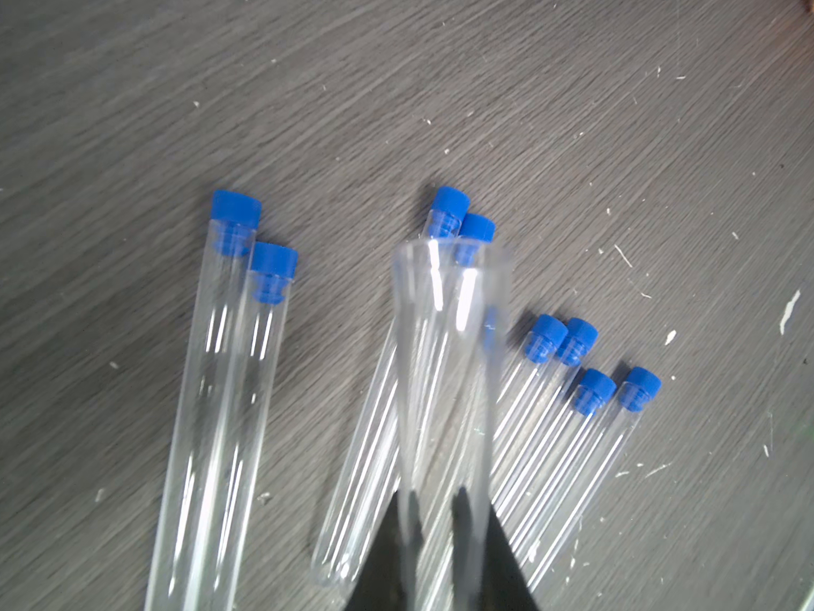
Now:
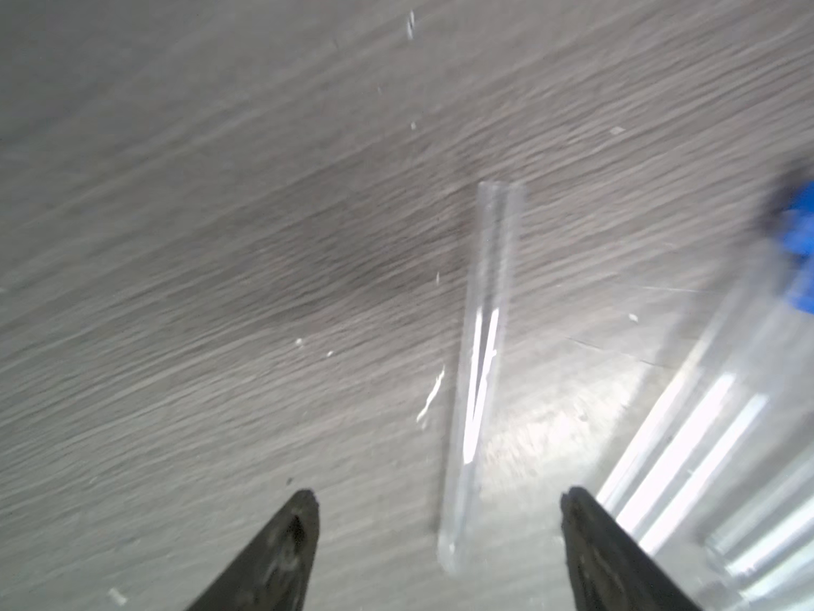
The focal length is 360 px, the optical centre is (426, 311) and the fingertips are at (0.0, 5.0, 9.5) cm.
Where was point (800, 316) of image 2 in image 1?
[257, 306]
